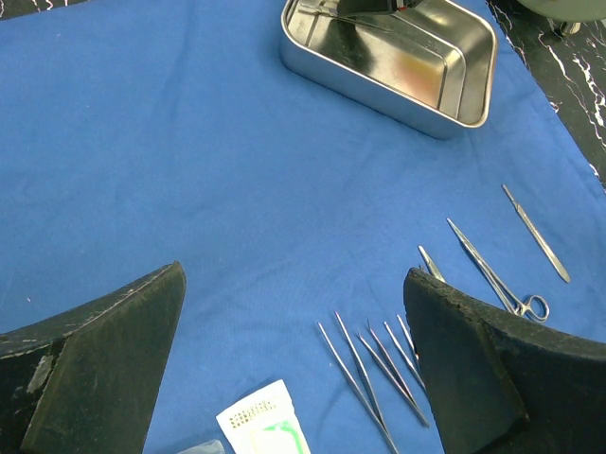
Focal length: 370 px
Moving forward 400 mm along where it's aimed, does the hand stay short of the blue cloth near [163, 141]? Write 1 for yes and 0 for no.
0
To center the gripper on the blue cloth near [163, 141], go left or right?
left
